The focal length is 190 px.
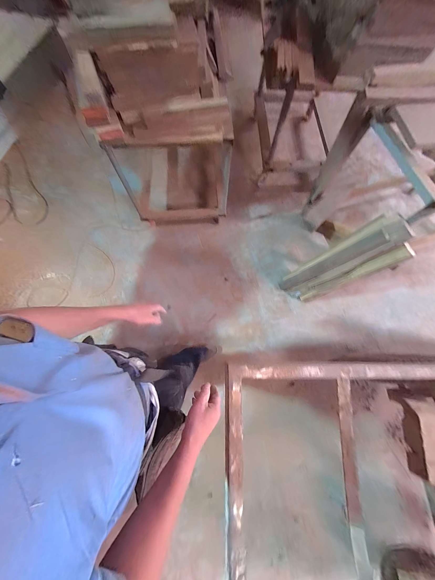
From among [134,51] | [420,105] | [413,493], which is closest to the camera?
[134,51]

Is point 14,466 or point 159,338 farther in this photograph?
point 159,338

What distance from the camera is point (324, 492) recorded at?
1.024 metres

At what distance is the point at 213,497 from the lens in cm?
104.5

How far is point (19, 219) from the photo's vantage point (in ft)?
4.907

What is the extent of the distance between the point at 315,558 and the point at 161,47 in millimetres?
2327

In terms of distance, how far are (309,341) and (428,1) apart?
1651mm

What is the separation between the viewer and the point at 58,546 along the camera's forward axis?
15.0 centimetres

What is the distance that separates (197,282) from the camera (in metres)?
1.431

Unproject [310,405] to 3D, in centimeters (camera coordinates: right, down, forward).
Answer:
(60.5, 74.9, 122.4)

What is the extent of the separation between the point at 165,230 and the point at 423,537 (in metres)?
2.263

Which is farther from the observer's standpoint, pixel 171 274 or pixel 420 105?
pixel 171 274

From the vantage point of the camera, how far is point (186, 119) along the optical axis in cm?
78.9

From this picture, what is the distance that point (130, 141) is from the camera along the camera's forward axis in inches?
33.38

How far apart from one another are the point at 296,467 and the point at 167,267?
1.522 meters

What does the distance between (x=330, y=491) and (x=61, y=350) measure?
150.2cm

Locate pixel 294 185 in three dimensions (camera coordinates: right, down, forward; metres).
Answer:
(0.694, -0.935, 1.691)

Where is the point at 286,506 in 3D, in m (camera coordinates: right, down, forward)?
(0.381, 1.204, 1.046)

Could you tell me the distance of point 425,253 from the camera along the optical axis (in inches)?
61.20

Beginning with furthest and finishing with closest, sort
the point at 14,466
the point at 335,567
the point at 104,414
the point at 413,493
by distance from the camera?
the point at 413,493 > the point at 335,567 > the point at 104,414 > the point at 14,466

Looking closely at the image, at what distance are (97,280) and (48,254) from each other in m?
0.472

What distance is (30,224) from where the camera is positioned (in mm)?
1522

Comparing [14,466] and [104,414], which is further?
[104,414]
